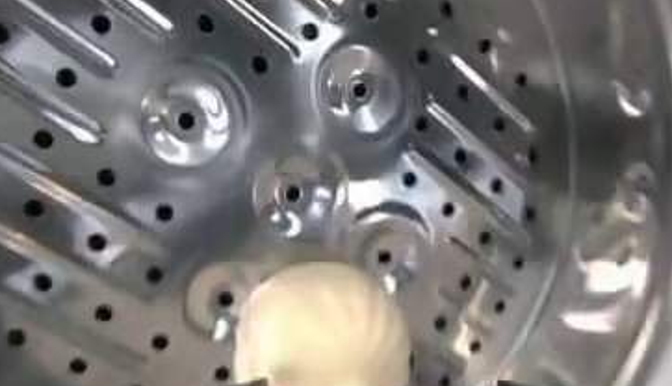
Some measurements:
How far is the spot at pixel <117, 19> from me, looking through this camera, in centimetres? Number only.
22.6
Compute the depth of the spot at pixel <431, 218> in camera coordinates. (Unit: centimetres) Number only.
28.1
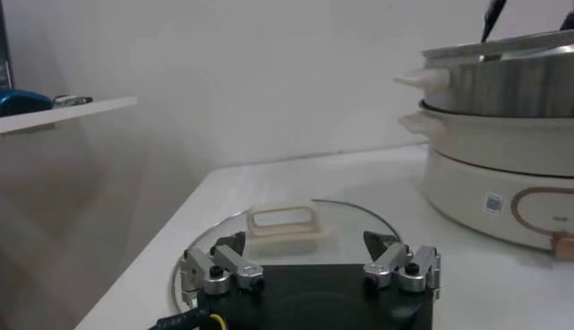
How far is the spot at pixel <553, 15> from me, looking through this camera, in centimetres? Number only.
63.4
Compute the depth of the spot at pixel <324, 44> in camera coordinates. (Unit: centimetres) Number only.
68.3
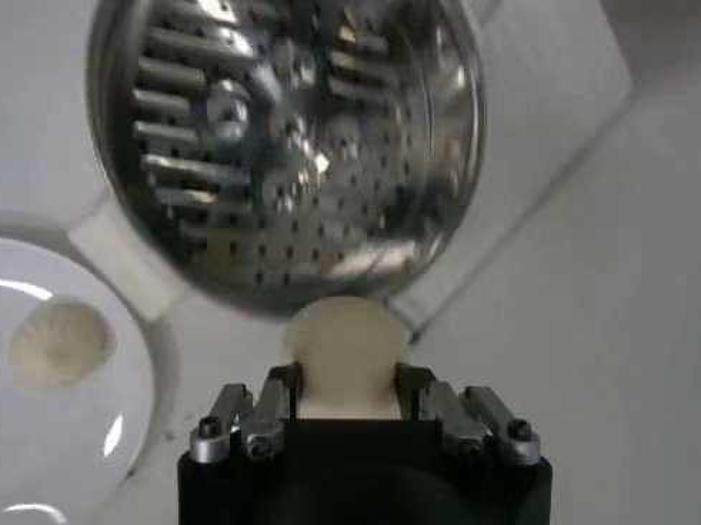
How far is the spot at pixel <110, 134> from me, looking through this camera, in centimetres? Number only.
31.2
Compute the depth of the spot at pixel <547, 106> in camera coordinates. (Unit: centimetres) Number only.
72.4
